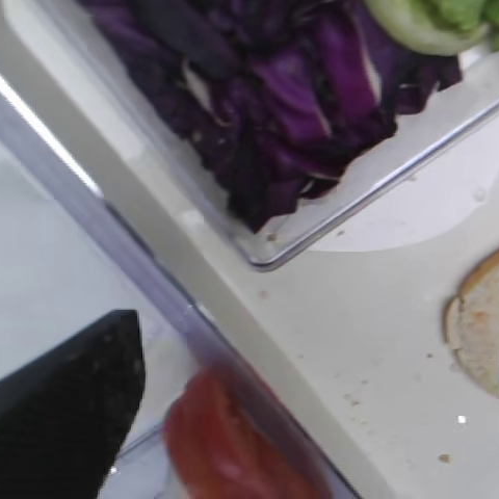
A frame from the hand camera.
1. Report the distance the cabbage at pixel 267,99 lies ahead of the fingertips along the gripper's heading.
8.0 centimetres
2. Determine the left-right offset of the cabbage at pixel 267,99 from the fingertips.
1.9 centimetres left
3. Which way in the onboard image, up or down, gets the tool pointing at the cabbage at pixel 267,99?
Up
